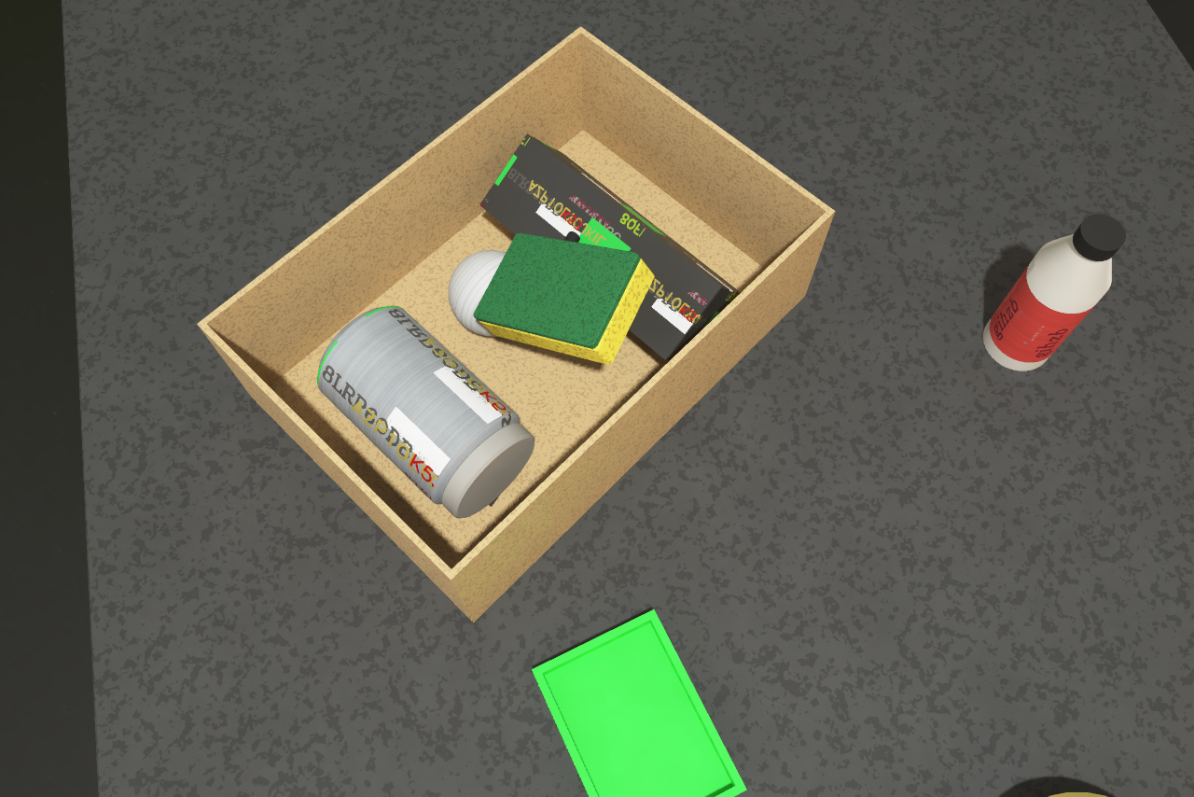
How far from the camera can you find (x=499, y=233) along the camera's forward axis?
0.865 m

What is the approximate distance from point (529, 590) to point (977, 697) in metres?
0.325

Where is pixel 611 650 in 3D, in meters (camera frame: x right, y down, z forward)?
(0.010, 0.179, 0.714)

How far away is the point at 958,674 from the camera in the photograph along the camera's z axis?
2.327 feet

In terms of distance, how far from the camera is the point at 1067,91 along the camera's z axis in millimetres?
932

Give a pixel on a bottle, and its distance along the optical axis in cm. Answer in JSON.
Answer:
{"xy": [1054, 294], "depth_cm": 71.4}

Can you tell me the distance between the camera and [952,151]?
0.903 metres

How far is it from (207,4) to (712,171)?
0.546m

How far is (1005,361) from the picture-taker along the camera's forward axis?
2.645 feet

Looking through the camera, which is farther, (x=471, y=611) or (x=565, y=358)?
(x=565, y=358)

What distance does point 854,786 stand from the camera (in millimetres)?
678

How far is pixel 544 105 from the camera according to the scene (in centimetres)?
83.7

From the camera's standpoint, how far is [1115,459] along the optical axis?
777mm

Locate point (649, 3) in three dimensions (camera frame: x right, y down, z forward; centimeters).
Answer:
(5.2, -38.6, 98.1)

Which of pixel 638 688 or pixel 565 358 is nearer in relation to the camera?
pixel 638 688

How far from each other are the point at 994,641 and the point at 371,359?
0.482 metres

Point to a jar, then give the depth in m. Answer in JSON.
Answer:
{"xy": [424, 410], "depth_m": 0.658}

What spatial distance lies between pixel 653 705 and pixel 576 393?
0.246m
